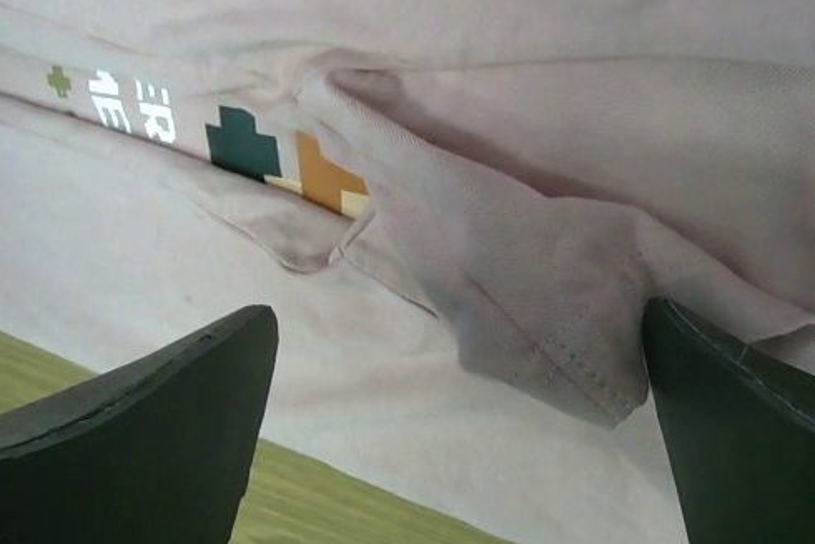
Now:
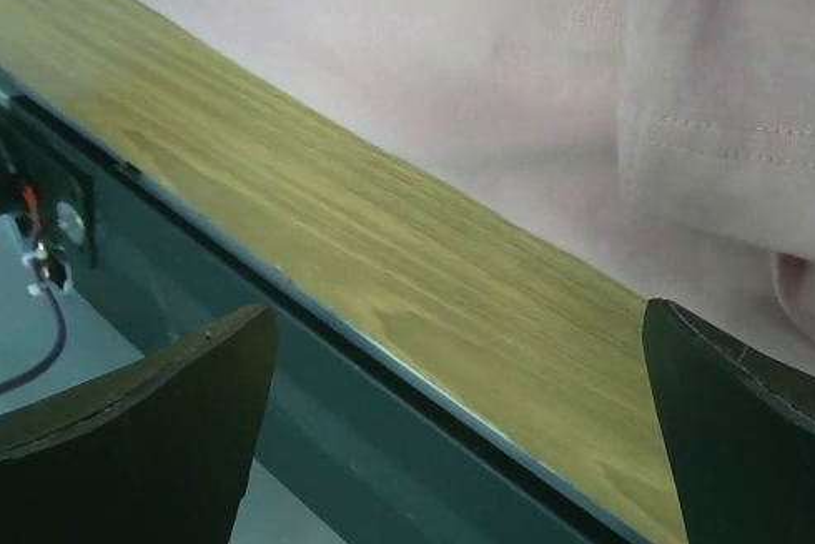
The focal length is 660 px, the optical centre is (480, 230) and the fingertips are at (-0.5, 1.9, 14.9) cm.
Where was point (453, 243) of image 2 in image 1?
[298, 479]
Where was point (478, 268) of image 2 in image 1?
[322, 495]
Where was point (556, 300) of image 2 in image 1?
[388, 513]
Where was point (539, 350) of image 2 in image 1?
out of view
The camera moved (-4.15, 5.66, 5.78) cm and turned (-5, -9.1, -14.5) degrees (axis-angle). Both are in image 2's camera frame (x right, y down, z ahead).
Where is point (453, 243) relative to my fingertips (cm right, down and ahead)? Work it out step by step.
Same point in image 1: (298, 479)
Lens distortion: small
Corrected for the turn = (298, 479) rotated by (5, 9.1, 14.5) degrees = (364, 371)
Parallax in y = 371 - 243 = 128 px
Pixels from centre = 371 - 230 = 141 px
Depth = (focal length · move down - pixels from centre · move ahead) / parallax = (660 · 5.66 - 141 · 5.78) / 128 = (3735.6 - 814.98) / 128 = 2920.62 / 128 = 22.8 cm
Right of the camera = (x - centre x) · depth / focal length = (453 - 480) · 22.8 / 660 = -0.9 cm
Down from the camera = (y - centre y) · depth / focal length = (243 - 230) · 22.8 / 660 = 0.4 cm
Offset = (right, down, depth) - fingertips = (-0.9, 0.4, 22.8) - (-0.5, 1.9, 14.9) = (-0.4, -1.5, 7.9) cm
Between the fingers? no
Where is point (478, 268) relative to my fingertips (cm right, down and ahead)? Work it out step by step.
Same point in image 1: (322, 495)
Lens distortion: small
Corrected for the turn = (322, 495) rotated by (5, 9.1, 14.5) degrees = (381, 392)
Parallax in y = 392 - 268 = 124 px
Pixels from centre = 392 - 230 = 162 px
Depth = (focal length · move down - pixels from centre · move ahead) / parallax = (660 · 5.66 - 162 · 5.78) / 124 = (3735.6 - 936.36) / 124 = 2799.24 / 124 = 22.6 cm
Right of the camera = (x - centre x) · depth / focal length = (478 - 480) · 22.6 / 660 = -0.1 cm
Down from the camera = (y - centre y) · depth / focal length = (268 - 230) · 22.6 / 660 = 1.3 cm
Offset = (right, down, depth) - fingertips = (-0.1, 1.3, 22.6) - (-0.5, 1.9, 14.9) = (0.4, -0.6, 7.7) cm
Between the fingers? no
